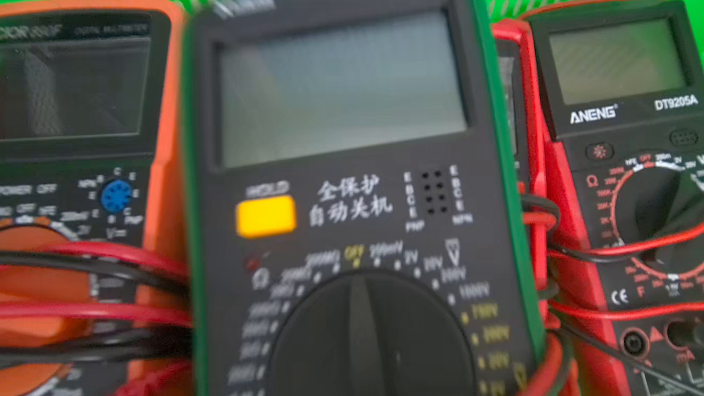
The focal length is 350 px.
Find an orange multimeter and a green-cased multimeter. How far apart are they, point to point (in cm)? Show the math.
Orange multimeter: at (47, 152), depth ≈ 10.7 cm
Green-cased multimeter: at (380, 251), depth ≈ 8.3 cm
Gap across the image ≈ 10.6 cm
Depth gap = 10.7 - 8.3 = 2.4 cm
Total distance = √(gap across the image² + depth gap²) = √(10.6² + 2.4²) = 10.9 cm
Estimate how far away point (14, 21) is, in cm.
11.4
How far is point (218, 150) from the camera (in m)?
0.09
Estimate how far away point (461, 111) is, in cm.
8.9
